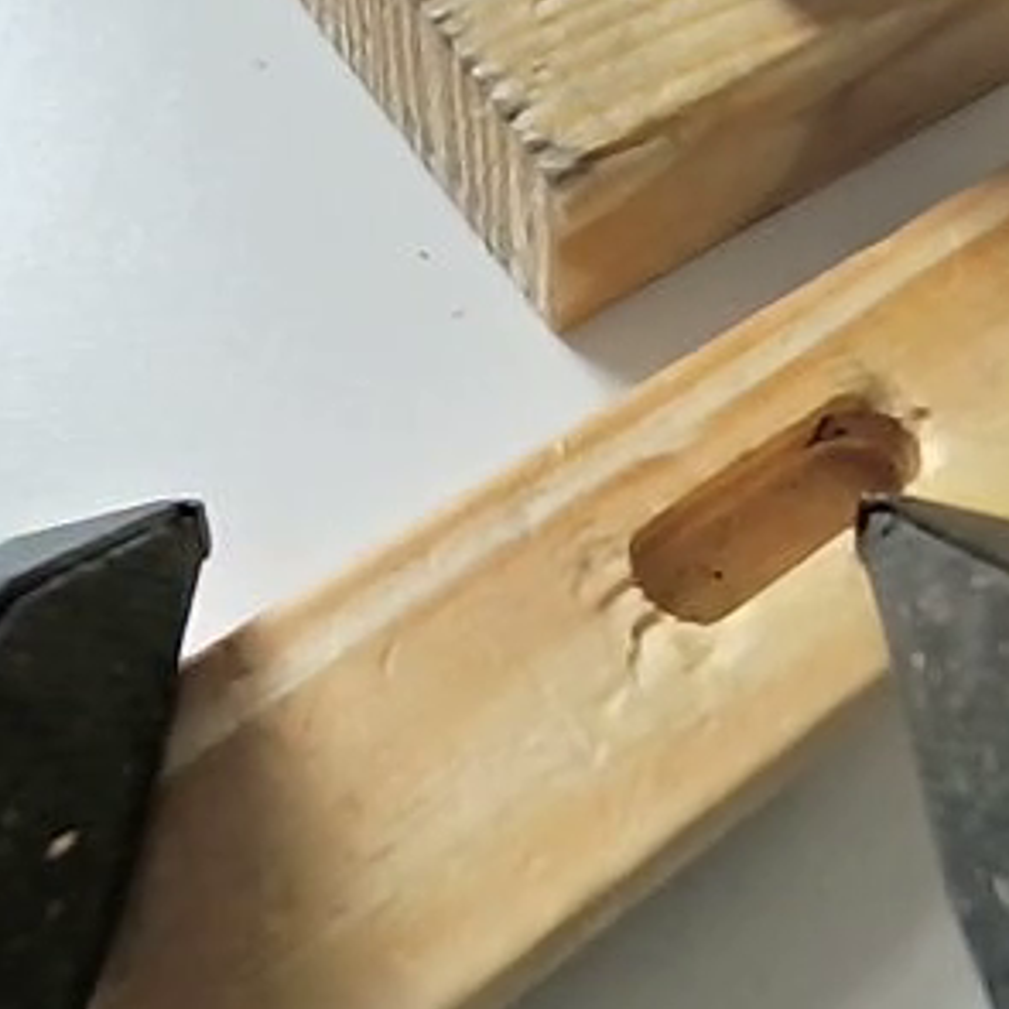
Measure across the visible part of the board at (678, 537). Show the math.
True size ≈ 3.5 cm
Edge pixels: (590, 426), (830, 729)
Apparent size = sqrt((830 - 590)^2 + (729 - 426)^2) = 387 px
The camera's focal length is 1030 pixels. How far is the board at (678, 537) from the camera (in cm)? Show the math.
Depth = focal length * true size / apparent size = 1030 * 3.5 / 387 = 9.3 cm
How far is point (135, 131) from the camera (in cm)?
12.6
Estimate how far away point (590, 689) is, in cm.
9.0
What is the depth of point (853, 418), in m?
0.105
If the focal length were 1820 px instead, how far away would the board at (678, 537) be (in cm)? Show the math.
Depth = focal length * true size / apparent size = 1820 * 3.5 / 387 = 16.5 cm
